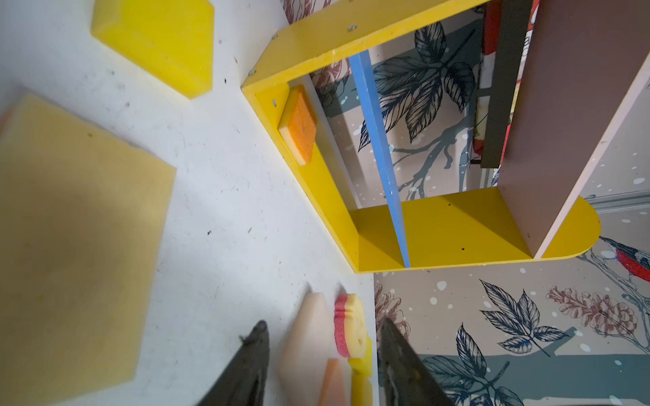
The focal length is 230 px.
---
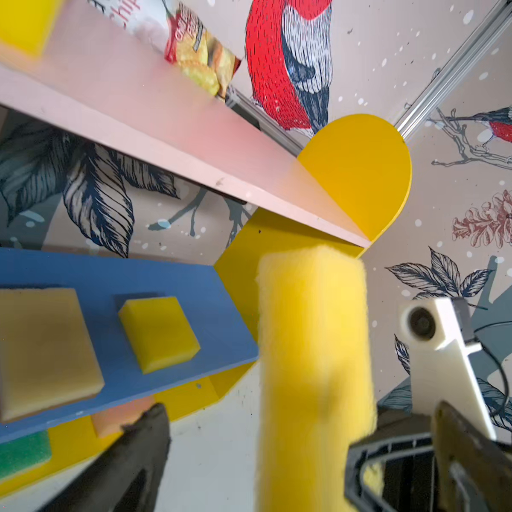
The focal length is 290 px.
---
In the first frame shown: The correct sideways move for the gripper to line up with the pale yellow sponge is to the left.
